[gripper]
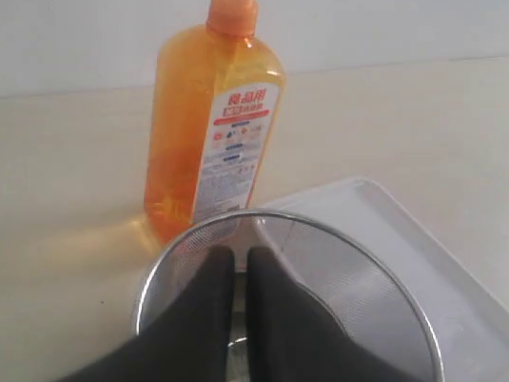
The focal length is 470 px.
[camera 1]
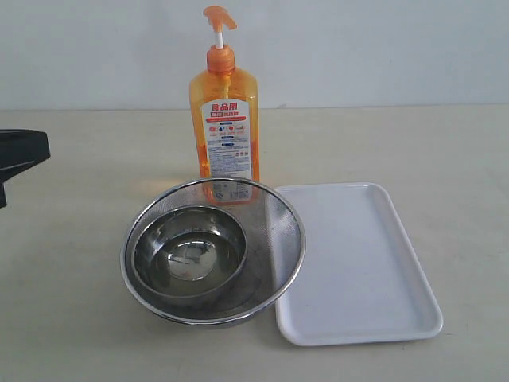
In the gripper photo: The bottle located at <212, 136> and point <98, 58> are 30.3 centimeters apart.
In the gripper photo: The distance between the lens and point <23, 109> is 56.6 centimeters.
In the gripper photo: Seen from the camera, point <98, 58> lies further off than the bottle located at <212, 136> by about 22.4 centimeters.
